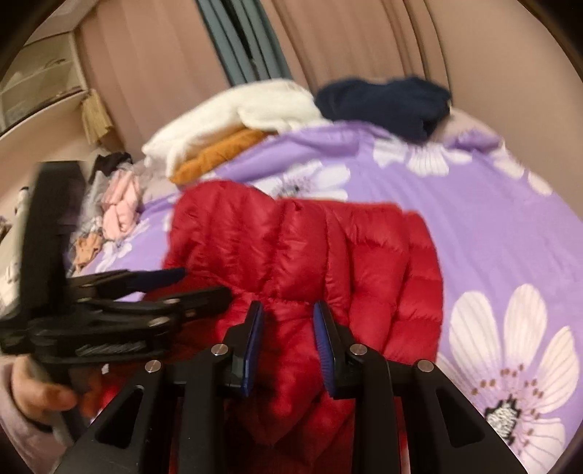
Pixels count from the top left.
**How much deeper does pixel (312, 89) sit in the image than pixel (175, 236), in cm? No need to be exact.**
Close to 85 cm.

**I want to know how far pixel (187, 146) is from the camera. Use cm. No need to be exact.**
It's 53 cm away.

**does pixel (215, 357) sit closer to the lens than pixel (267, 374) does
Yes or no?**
yes

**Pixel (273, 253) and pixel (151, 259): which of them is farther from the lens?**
That would be pixel (151, 259).

